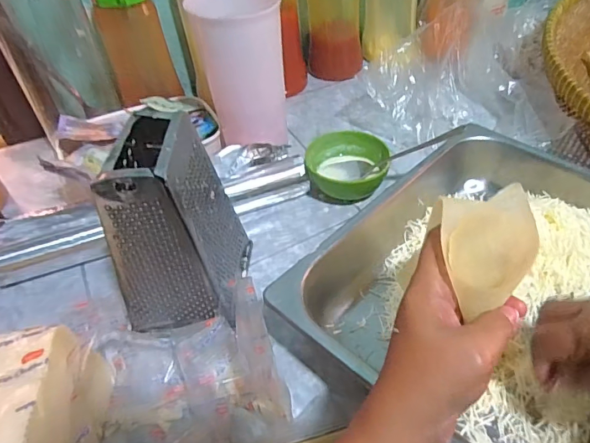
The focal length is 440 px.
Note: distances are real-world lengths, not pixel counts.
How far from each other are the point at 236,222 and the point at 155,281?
0.099m

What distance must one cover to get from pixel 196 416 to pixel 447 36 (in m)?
0.516

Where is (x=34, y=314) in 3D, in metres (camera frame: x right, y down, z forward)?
(-0.224, 0.080, 0.429)

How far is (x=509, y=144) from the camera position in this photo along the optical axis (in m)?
0.447

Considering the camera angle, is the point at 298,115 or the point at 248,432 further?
the point at 298,115

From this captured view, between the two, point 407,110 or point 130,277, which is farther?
point 407,110

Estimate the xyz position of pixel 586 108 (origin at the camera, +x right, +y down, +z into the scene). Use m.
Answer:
(0.316, -0.122, 0.439)

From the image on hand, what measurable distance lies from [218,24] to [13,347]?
0.302 meters

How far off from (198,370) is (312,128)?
0.355 m

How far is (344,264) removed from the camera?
0.411 m

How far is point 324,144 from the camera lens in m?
0.519

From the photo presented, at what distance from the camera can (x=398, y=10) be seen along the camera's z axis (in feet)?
2.153

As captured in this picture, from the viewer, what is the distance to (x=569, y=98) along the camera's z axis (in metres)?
0.461

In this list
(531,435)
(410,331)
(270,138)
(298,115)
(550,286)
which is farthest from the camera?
(298,115)

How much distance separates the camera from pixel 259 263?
1.471ft

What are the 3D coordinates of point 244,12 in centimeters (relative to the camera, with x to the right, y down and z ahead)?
(-4.5, -19.5, 42.0)

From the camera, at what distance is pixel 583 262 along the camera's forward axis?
382 mm

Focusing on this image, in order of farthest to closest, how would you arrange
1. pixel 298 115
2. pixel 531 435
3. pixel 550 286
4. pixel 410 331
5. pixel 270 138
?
pixel 298 115, pixel 270 138, pixel 550 286, pixel 531 435, pixel 410 331

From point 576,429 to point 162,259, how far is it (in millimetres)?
320

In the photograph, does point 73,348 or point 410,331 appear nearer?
point 410,331

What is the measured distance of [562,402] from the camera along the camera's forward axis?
307mm

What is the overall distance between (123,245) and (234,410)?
0.147 meters

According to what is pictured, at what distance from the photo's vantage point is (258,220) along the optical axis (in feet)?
1.621
